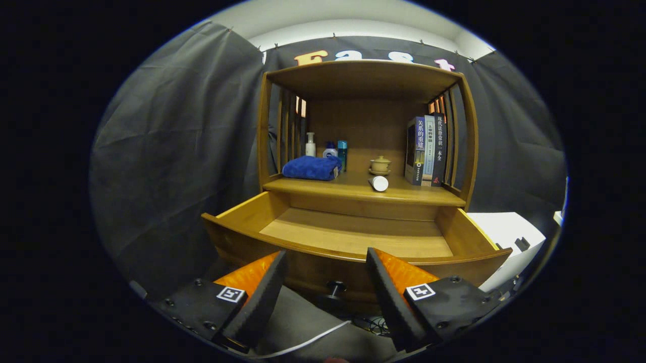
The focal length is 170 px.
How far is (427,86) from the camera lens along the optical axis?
36.6 centimetres

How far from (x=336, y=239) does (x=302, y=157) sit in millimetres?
375

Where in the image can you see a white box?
[507, 231]

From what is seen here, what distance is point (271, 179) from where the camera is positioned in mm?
490

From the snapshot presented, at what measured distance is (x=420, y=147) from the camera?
0.439m

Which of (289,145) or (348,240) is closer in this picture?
(348,240)

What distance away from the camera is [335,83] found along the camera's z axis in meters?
0.460

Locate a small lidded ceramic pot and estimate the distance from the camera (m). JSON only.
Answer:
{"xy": [379, 164], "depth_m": 0.587}

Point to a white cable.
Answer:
(308, 341)

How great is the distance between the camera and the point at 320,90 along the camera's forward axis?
52.5 centimetres

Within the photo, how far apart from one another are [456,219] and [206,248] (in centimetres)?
106.4

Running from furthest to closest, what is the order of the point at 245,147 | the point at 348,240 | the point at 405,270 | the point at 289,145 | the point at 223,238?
1. the point at 245,147
2. the point at 289,145
3. the point at 348,240
4. the point at 223,238
5. the point at 405,270

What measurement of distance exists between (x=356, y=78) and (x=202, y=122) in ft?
2.459

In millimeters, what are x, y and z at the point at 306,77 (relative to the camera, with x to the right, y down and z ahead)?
(-67, -399, 405)

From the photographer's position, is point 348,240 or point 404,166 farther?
point 404,166

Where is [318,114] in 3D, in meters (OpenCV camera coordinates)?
(-0.042, -0.392, 0.693)

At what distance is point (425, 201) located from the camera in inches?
13.69

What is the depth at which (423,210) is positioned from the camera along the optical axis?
46.8 centimetres

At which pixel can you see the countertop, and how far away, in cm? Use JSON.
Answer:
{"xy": [347, 189], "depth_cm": 43.5}

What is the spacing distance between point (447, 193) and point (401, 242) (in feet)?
0.695

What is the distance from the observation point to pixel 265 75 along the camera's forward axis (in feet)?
1.208

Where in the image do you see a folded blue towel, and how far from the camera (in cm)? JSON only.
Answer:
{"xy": [310, 167], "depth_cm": 51.3}
